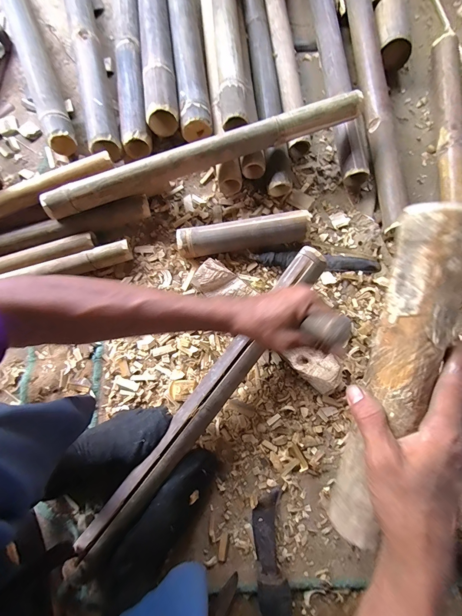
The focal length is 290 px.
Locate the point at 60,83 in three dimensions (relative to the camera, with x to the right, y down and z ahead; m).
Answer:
(-0.435, -0.571, 0.726)

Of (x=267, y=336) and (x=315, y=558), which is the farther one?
(x=315, y=558)

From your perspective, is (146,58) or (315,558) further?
(146,58)

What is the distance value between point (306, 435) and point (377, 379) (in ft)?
1.037

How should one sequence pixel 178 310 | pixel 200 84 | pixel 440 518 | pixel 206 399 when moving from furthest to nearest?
pixel 200 84 → pixel 206 399 → pixel 178 310 → pixel 440 518

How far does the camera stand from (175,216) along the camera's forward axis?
626 millimetres

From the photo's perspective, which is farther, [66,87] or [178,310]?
[66,87]

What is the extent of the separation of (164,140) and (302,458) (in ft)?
2.416

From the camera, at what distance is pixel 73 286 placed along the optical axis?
0.304m

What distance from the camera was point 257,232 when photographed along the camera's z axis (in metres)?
0.570

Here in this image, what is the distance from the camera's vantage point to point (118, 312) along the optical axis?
30.3 cm

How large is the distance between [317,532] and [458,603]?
251 millimetres

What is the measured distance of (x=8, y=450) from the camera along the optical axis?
201 millimetres

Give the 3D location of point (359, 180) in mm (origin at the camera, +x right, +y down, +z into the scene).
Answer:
(287, -285, 638)

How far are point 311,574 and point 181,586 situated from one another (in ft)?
0.976

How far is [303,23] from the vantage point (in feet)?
2.498

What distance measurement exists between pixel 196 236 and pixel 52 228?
0.295 m

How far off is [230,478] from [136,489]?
166 millimetres

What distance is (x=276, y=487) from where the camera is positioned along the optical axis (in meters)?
0.519

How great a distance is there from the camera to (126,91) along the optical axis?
0.625 metres

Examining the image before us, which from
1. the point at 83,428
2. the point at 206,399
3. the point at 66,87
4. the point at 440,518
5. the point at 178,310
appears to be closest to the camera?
the point at 440,518

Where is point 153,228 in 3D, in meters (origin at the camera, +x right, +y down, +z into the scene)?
(-0.172, -0.176, 0.631)

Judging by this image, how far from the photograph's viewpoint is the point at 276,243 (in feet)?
1.944
